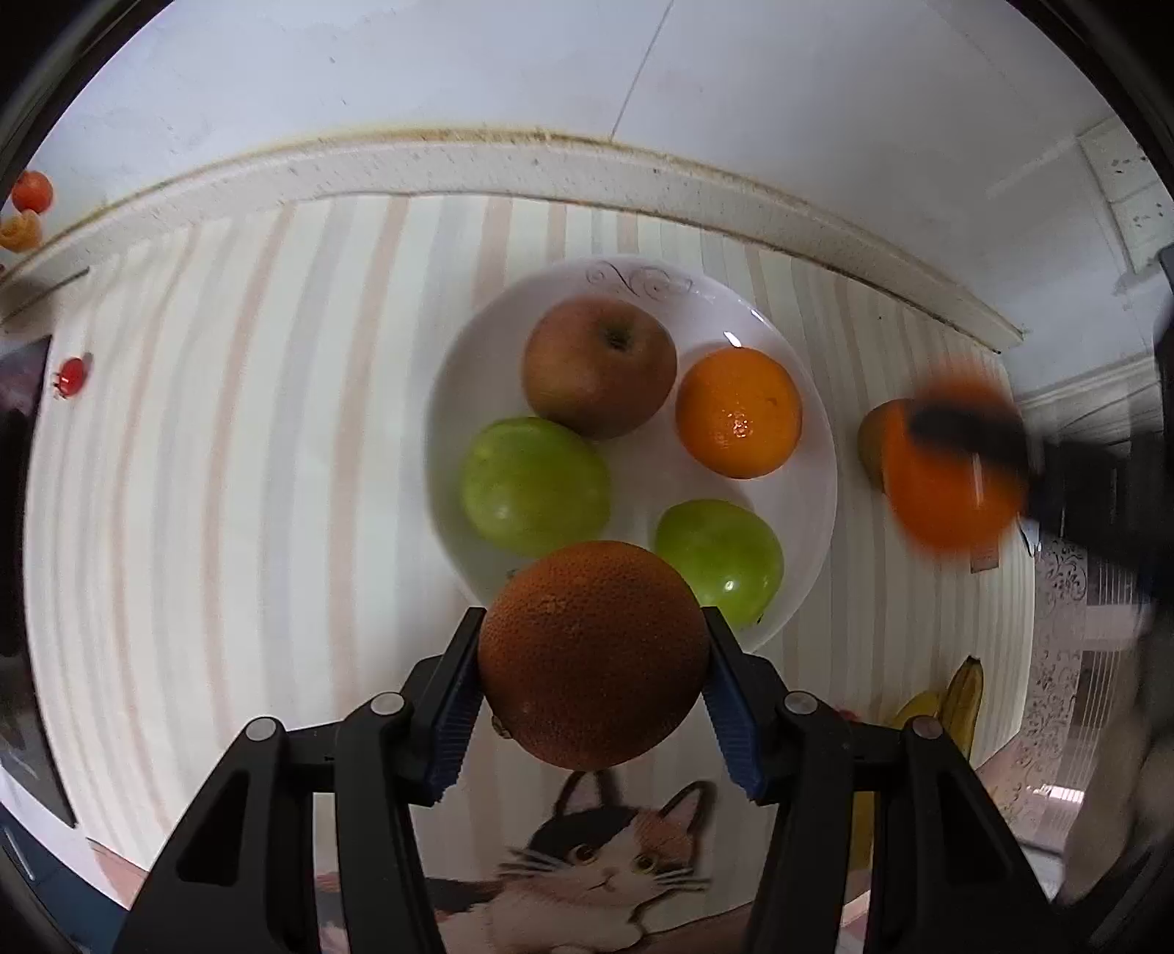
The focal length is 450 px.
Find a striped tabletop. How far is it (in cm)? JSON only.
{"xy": [257, 439], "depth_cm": 18.2}
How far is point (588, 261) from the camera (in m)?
0.205
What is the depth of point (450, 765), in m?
0.067
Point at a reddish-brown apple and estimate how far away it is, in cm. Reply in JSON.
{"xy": [599, 366], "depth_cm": 15.8}
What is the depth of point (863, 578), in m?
0.257
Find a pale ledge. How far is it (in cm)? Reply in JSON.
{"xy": [513, 166], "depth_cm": 21.0}
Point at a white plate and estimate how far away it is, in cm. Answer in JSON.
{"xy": [815, 470], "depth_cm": 22.4}
